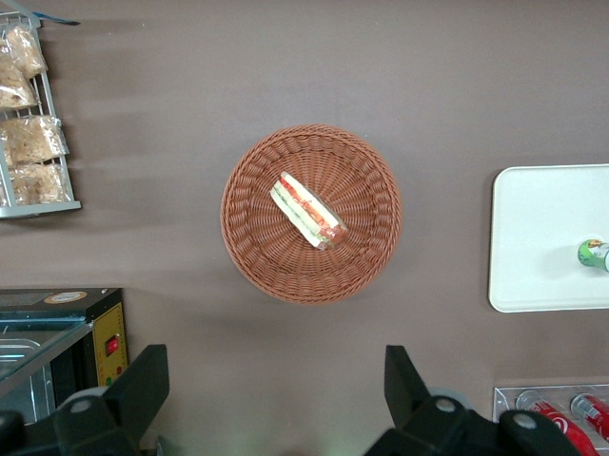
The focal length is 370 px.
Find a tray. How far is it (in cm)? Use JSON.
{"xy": [542, 238], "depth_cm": 64.9}
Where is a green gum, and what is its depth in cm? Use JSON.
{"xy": [591, 255], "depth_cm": 61.9}
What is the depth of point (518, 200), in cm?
63.6
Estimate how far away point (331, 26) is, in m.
0.590
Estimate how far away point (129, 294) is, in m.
0.652
